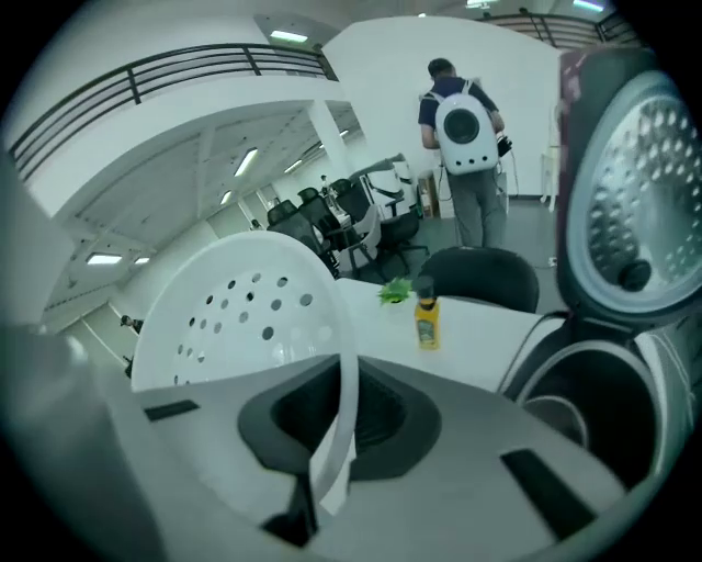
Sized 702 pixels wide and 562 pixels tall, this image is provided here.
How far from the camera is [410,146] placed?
220.0 cm

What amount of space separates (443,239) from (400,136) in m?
1.88

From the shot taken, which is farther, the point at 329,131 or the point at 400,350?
the point at 329,131

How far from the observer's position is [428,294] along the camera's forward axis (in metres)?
0.27

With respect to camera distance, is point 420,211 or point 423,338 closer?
point 423,338

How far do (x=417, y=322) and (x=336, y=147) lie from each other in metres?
2.80

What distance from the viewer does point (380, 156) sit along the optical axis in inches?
104.79

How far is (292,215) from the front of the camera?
67.18 inches

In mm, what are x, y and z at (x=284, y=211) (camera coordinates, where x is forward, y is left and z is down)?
(1666, 701, -700)

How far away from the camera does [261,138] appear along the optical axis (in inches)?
100.59

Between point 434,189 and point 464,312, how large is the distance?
8.503ft

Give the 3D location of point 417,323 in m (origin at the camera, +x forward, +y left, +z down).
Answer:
(0.320, -0.140, 0.097)

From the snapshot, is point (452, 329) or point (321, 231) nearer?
point (452, 329)

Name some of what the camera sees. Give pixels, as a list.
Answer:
- steamer tray (237,313)

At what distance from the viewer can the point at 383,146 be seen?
248.9 cm

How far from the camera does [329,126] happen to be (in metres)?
2.02

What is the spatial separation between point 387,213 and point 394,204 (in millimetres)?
206

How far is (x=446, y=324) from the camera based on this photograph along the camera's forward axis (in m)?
0.39
